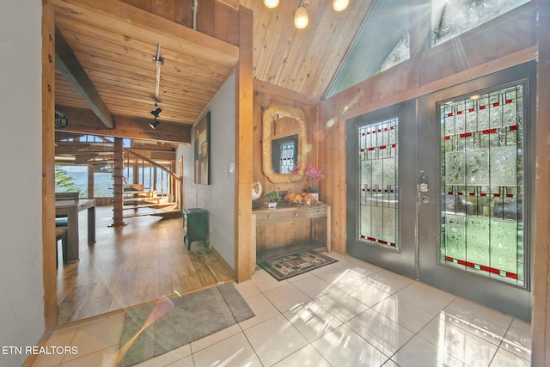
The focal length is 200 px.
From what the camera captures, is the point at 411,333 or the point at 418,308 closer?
the point at 411,333

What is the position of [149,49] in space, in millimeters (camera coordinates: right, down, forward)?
(-1345, -1432, 2123)

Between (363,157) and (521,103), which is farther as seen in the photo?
(363,157)

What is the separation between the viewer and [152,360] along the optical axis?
1306 mm

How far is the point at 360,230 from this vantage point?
293 cm

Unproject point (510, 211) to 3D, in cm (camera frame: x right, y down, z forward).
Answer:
(206, 24, 174)

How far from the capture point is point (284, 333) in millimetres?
1536

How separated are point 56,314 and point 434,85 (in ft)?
13.4

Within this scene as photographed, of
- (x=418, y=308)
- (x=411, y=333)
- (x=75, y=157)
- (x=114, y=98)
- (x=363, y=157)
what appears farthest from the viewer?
(x=75, y=157)

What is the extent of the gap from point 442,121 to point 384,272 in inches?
73.9

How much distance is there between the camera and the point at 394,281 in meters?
2.30

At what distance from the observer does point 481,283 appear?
187 cm

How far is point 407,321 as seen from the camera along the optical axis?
65.2 inches

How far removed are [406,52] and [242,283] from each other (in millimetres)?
3442

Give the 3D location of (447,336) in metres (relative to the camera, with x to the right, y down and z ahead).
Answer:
(1.30, 1.15, 1.50)

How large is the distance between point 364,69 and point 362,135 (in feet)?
3.37

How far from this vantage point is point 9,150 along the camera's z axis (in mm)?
1149

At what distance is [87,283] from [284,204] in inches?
101

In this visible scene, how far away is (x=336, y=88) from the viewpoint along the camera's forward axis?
3398mm

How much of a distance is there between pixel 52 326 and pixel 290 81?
12.4 feet

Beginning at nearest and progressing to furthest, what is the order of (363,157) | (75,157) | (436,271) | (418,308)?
(418,308)
(436,271)
(363,157)
(75,157)

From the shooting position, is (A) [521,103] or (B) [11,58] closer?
(B) [11,58]

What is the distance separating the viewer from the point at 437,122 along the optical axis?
84.4 inches
